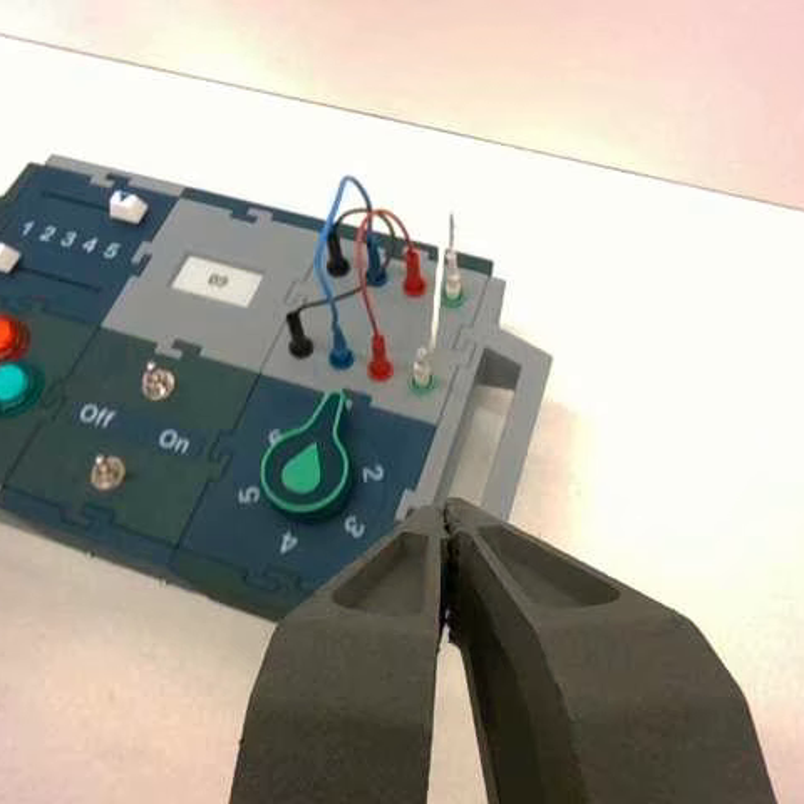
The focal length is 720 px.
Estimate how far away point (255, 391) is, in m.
0.378
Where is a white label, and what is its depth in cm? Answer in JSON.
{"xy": [206, 277], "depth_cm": 41.2}
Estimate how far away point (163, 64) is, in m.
0.616
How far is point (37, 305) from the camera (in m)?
0.408
